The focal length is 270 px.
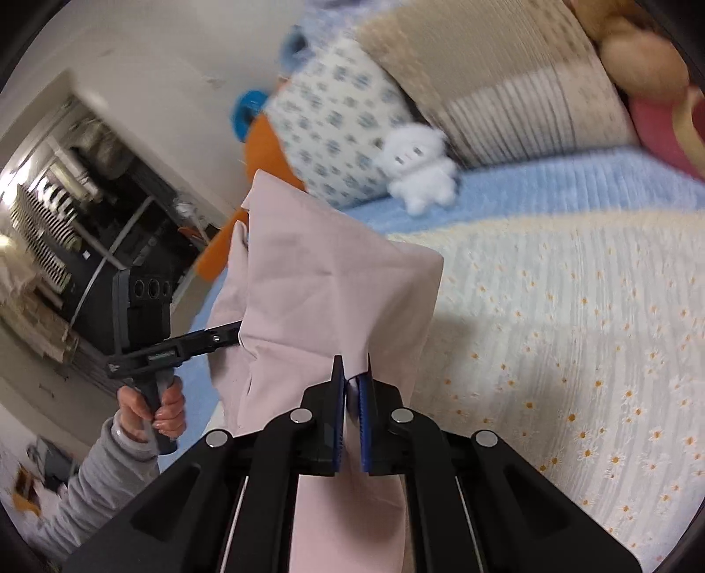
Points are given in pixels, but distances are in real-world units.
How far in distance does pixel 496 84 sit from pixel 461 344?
37.7 centimetres

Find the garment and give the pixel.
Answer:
(322, 282)

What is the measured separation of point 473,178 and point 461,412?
0.40 m

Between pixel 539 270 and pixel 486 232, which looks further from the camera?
pixel 486 232

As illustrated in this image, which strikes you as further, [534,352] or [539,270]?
[539,270]

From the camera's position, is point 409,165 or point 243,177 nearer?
point 409,165

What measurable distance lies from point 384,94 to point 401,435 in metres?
0.57

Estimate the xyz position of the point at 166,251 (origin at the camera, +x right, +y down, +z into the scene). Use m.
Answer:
(-2.042, -0.467, 2.426)

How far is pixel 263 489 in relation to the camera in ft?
0.14

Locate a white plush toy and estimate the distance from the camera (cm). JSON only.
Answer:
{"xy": [421, 170], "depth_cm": 44.0}

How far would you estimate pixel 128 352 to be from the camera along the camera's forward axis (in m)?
0.19

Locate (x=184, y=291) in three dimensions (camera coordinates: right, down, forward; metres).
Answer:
(-1.794, -0.027, 2.475)

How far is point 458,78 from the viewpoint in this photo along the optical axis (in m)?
0.29

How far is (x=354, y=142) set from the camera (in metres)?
0.51

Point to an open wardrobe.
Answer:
[66, 212]

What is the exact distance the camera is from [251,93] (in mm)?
995

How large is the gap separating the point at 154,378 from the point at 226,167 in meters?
1.43

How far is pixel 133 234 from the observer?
2.13 m

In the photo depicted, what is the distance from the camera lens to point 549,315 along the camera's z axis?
215mm

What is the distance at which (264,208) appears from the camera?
138mm
